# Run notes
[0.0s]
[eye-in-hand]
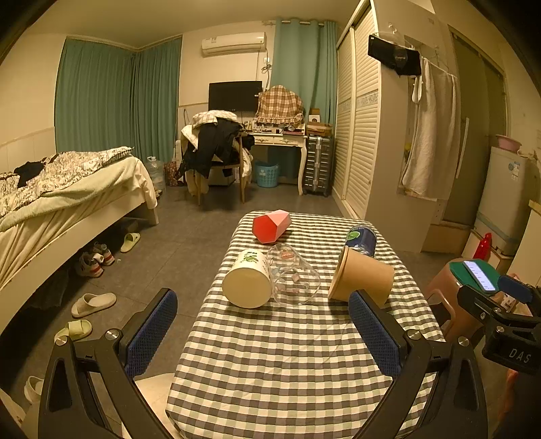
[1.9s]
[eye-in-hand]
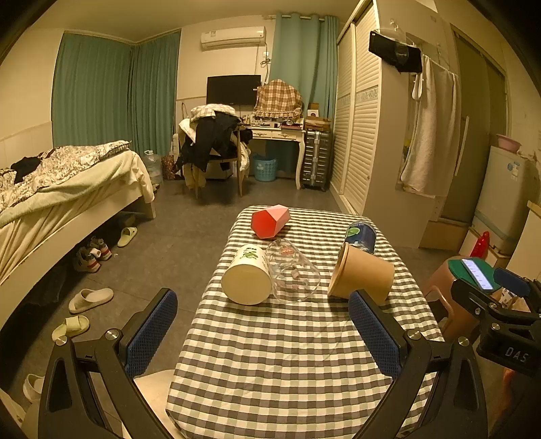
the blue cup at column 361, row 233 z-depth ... 362 millimetres
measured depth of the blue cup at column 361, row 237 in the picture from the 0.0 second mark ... 362 millimetres
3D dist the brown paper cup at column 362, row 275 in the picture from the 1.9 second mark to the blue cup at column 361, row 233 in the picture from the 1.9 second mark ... 126 millimetres
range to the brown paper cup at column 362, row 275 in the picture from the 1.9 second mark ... 261 millimetres
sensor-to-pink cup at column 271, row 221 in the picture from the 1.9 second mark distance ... 431 millimetres
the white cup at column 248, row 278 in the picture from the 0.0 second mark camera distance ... 275 millimetres
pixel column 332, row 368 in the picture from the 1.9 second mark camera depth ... 199 millimetres
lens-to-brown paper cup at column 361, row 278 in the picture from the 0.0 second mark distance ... 261 millimetres
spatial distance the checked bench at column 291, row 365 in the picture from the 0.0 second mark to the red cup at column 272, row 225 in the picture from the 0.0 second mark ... 284 millimetres
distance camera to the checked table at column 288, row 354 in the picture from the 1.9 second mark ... 220 millimetres
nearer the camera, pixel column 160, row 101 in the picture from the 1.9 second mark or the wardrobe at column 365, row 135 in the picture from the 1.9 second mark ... The wardrobe at column 365, row 135 in the picture from the 1.9 second mark
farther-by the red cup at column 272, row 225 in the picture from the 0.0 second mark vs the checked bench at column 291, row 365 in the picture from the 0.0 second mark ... 226 millimetres
